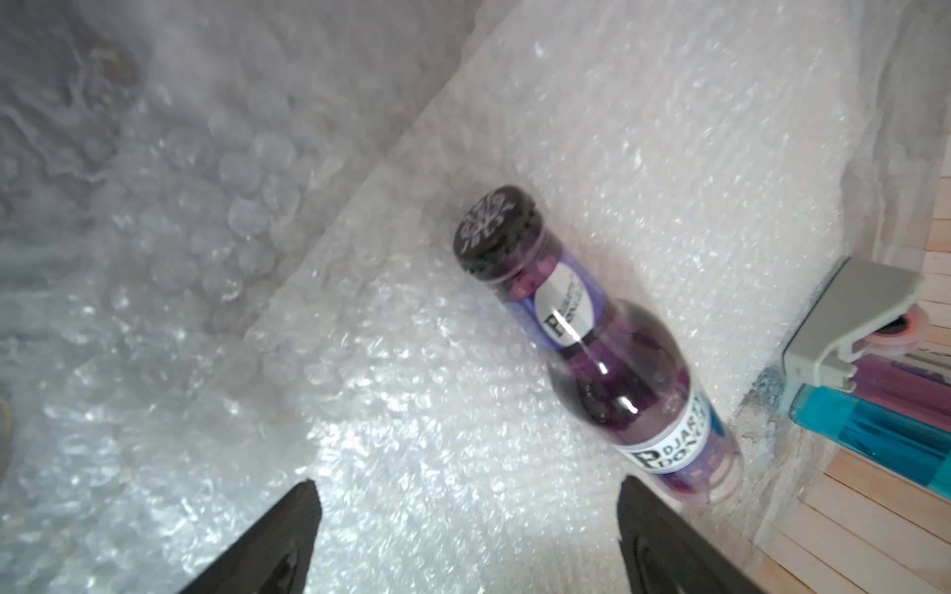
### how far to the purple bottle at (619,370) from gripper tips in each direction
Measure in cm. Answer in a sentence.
My fingers reach the purple bottle at (619,370) once I move 5.7 cm right, 1.1 cm up and 3.8 cm forward.

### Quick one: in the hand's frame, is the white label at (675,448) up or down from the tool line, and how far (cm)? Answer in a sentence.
The TCP, moving up or down in the gripper's frame to center on the white label at (675,448), needs to go 3.0 cm down.

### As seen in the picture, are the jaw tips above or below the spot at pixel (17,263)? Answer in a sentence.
In the picture, the jaw tips are below the spot at pixel (17,263).

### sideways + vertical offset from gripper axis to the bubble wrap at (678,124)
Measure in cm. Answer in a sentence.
To center the bubble wrap at (678,124) on the tool axis, the gripper moves 10.0 cm right and 8.8 cm up.

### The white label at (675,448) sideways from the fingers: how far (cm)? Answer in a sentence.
The arm's lateral step to align the jaws with the white label at (675,448) is 9.1 cm right.

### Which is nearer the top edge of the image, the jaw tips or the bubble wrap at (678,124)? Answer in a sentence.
The bubble wrap at (678,124) is nearer the top of the image than the jaw tips.

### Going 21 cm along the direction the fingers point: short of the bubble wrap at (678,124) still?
No.

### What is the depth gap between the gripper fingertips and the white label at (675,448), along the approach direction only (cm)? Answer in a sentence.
For the fingertips to be even with the white label at (675,448), the arm must advance 4.1 cm.

